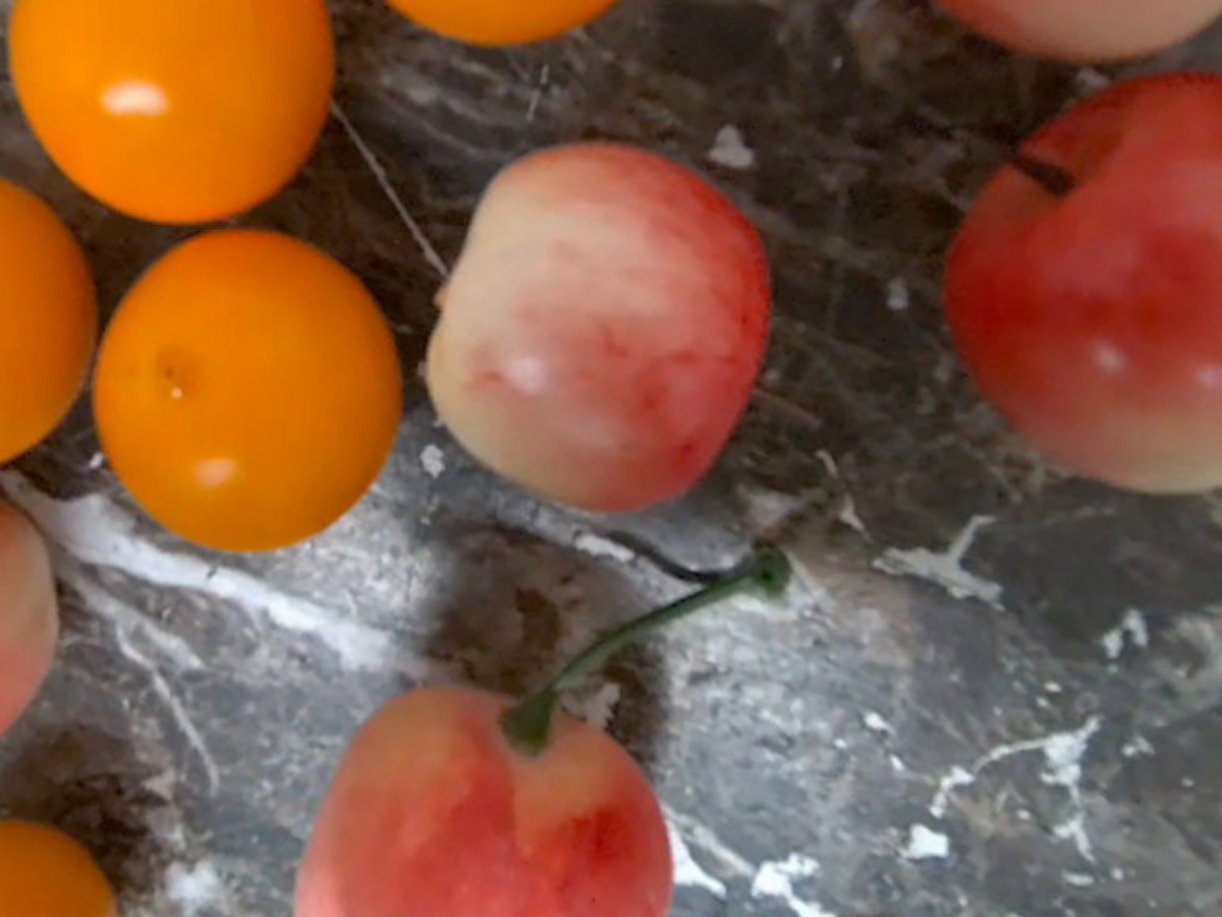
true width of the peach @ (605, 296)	29 millimeters.
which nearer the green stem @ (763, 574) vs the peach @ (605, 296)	The peach.
